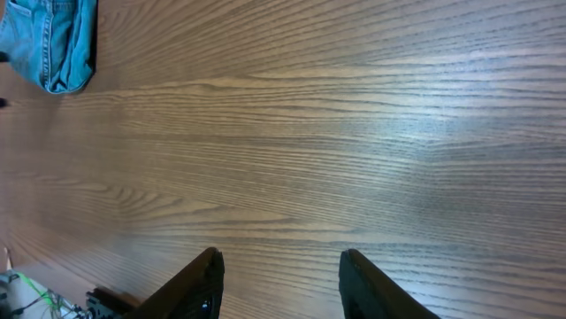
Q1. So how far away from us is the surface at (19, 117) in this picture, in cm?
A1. I'd say 65.8 cm.

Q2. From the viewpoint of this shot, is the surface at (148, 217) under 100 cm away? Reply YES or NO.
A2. YES

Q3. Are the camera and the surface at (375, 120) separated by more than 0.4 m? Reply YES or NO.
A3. NO

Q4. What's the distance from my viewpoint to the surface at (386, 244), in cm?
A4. Depth: 27.8 cm.

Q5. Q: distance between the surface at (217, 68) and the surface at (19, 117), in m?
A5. That's roughly 0.605 m.

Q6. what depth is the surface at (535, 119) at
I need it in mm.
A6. I'd estimate 217 mm.

